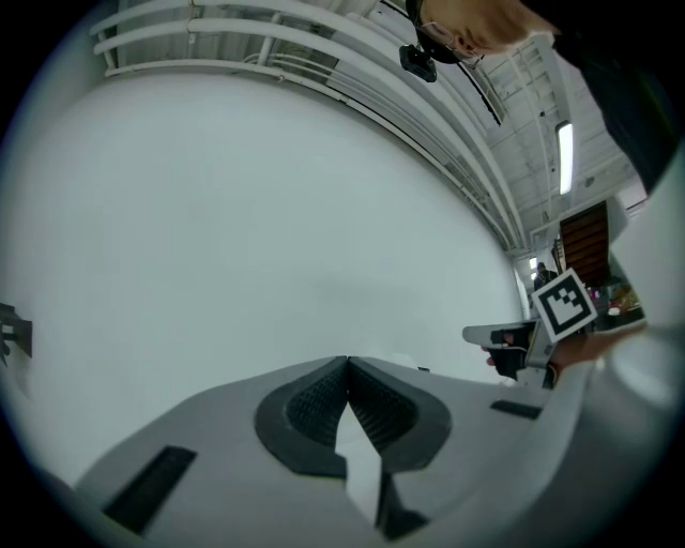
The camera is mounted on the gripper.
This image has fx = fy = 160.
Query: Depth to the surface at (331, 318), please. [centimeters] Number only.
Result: 39.9
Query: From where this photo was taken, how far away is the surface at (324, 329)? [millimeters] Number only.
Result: 382
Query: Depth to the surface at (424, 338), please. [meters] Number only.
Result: 0.544
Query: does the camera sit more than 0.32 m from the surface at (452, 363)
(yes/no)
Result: Yes
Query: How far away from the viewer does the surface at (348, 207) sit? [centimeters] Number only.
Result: 55.7
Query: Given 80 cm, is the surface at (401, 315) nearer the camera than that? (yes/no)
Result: Yes
